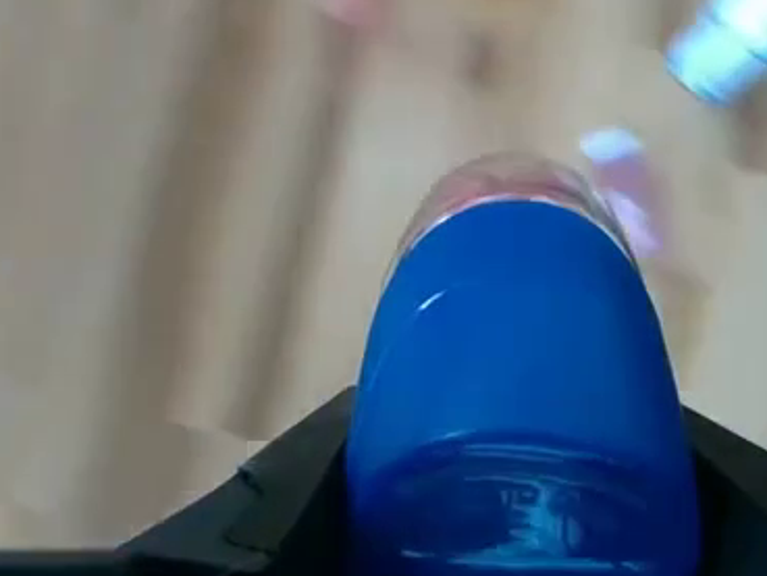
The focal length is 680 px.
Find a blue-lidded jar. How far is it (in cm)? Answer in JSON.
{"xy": [518, 462], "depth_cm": 6.8}
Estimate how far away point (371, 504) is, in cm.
7.1
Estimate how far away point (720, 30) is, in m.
0.349
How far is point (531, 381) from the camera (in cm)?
7.1
